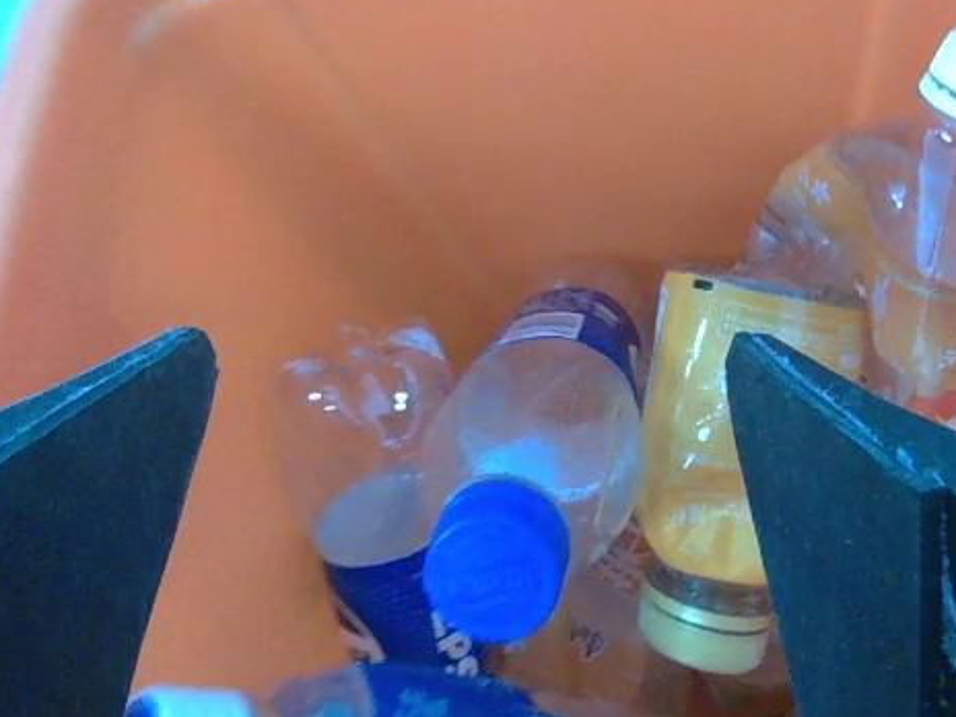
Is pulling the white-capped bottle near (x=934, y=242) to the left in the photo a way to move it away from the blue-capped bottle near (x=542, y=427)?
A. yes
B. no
B
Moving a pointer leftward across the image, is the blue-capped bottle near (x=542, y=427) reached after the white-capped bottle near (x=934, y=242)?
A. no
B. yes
B
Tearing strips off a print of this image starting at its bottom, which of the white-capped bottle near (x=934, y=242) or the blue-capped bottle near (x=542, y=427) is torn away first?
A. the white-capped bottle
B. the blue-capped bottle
B
